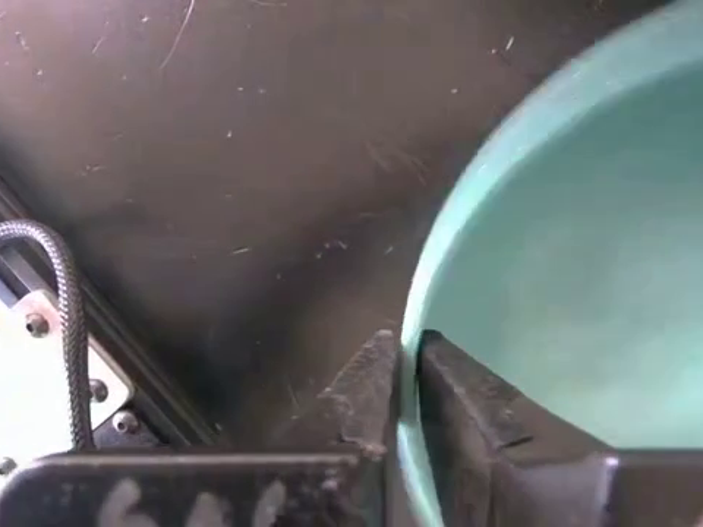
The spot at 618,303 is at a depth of 13.1 centimetres.
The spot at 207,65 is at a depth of 15.3 centimetres.
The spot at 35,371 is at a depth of 15.9 centimetres.
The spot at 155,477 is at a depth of 3.6 centimetres.
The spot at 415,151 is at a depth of 15.0 centimetres.
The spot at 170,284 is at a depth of 17.3 centimetres.
